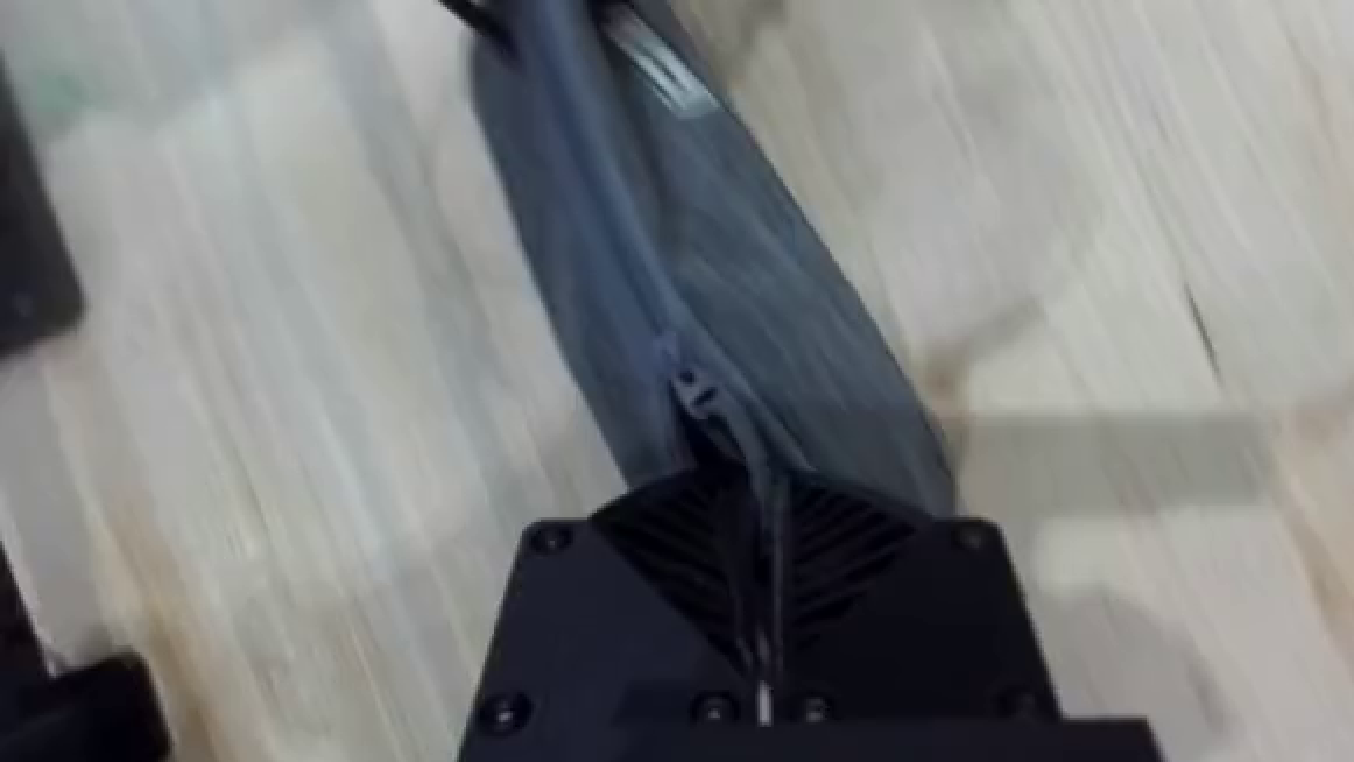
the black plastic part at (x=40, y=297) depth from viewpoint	325 mm
